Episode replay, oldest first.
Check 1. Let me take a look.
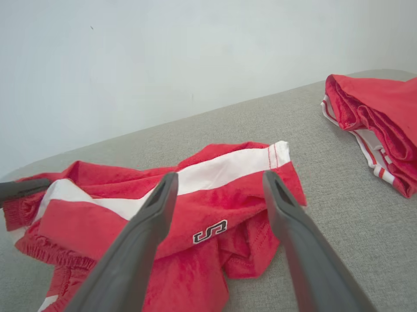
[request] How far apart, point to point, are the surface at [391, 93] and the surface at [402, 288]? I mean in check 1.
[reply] 20.0 cm
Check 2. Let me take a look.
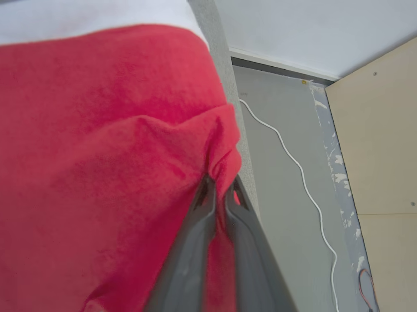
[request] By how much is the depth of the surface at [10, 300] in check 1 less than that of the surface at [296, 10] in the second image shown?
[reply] 31.5 cm
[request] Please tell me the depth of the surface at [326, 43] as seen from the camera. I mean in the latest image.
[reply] 65.0 cm
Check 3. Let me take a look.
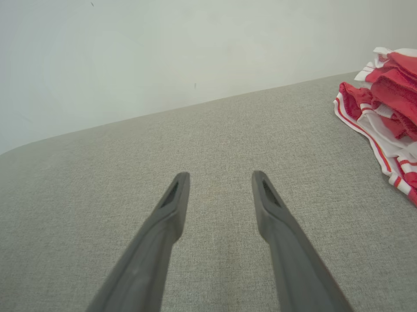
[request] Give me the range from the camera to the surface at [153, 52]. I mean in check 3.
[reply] 59.3 cm
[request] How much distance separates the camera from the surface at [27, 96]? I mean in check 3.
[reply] 70.2 cm
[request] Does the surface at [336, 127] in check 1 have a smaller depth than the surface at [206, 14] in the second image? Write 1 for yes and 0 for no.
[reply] 1
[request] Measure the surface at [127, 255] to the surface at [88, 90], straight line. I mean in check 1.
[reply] 72.0 cm
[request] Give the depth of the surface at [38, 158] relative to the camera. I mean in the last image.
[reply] 42.9 cm
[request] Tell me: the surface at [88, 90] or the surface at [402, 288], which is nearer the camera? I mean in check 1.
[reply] the surface at [402, 288]
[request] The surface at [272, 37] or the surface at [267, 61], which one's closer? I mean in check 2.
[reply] the surface at [272, 37]
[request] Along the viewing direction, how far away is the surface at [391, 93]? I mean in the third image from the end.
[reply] 21.9 cm
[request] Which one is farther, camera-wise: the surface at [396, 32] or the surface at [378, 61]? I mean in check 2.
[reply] the surface at [378, 61]
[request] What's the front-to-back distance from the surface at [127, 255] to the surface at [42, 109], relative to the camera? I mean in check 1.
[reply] 64.6 cm
